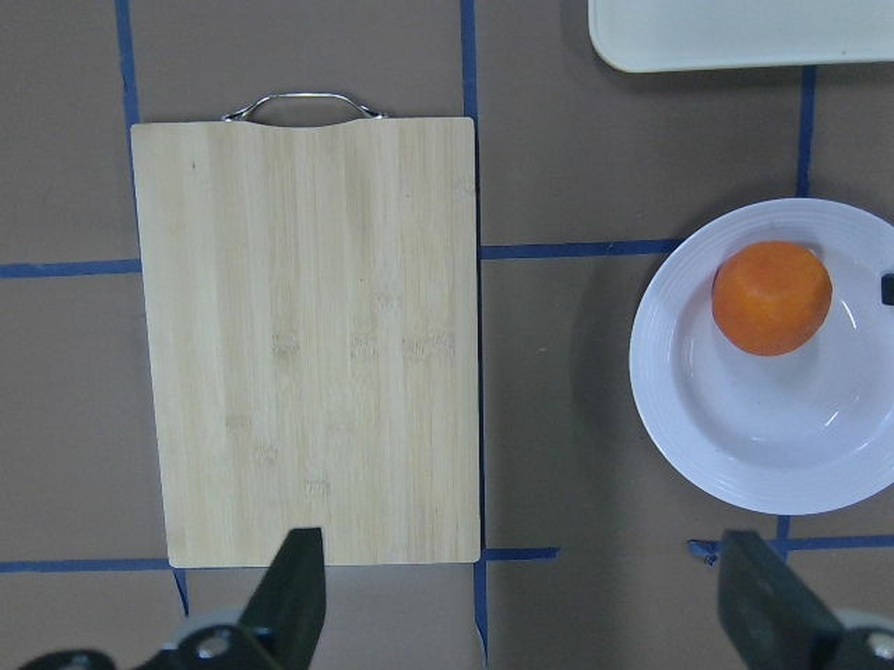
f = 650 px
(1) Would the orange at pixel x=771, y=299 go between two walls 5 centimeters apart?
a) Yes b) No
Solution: b)
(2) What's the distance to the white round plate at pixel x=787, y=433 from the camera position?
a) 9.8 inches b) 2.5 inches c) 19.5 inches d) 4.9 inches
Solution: c)
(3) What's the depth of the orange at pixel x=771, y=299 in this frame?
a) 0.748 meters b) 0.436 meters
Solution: b)
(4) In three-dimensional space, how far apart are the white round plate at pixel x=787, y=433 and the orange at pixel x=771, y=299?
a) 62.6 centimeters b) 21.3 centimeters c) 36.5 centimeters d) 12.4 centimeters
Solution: d)
